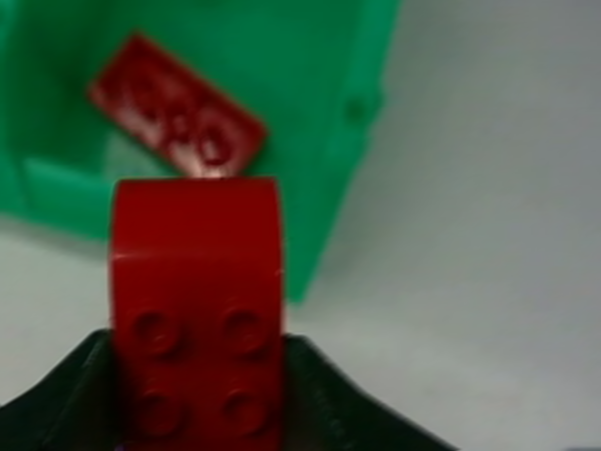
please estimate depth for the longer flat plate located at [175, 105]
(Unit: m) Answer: 0.261
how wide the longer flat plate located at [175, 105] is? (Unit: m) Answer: 0.031
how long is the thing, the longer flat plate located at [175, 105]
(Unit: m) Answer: 0.065
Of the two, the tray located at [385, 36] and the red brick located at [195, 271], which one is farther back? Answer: tray
